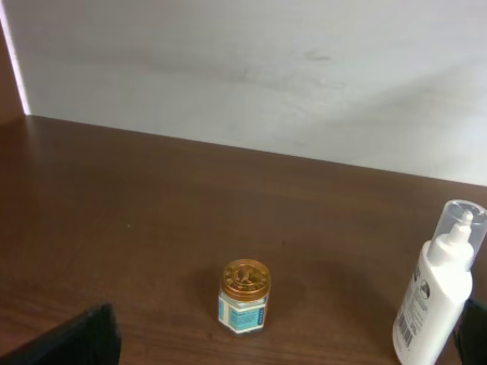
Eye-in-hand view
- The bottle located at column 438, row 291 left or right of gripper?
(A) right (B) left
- (A) right
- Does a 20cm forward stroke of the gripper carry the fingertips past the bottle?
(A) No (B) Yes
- (B) Yes
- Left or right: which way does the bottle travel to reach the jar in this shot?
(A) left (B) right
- (A) left
